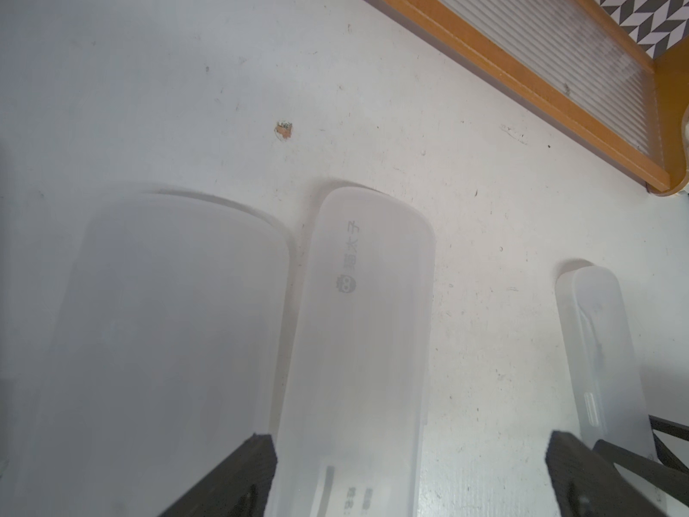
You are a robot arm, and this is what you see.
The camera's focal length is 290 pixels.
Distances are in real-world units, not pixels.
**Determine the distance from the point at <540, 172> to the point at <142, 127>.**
Approximately 30.3 cm.

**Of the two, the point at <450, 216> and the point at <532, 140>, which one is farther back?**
The point at <532, 140>.

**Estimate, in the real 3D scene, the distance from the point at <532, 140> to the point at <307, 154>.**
Approximately 22.6 cm.

